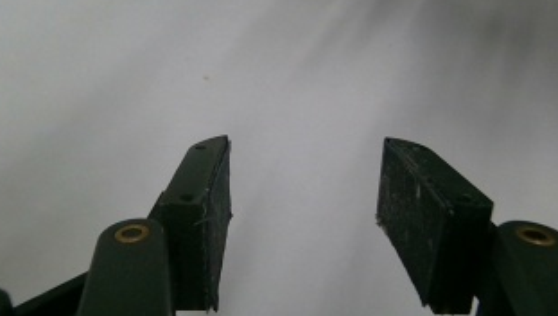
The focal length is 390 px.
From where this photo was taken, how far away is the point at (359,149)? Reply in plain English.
Maybe 0.187 meters.
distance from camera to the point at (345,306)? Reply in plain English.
The camera is 0.154 meters from the point at (345,306).
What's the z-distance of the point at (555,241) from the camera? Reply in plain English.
It's roughly 0.070 meters from the lens.
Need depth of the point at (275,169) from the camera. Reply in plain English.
The camera is 0.171 meters from the point at (275,169).
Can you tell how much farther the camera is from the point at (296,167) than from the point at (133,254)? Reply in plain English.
The point at (296,167) is farther by 0.109 meters.
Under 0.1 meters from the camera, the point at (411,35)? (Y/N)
N
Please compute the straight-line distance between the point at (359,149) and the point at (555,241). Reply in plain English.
It comes to 0.119 meters.
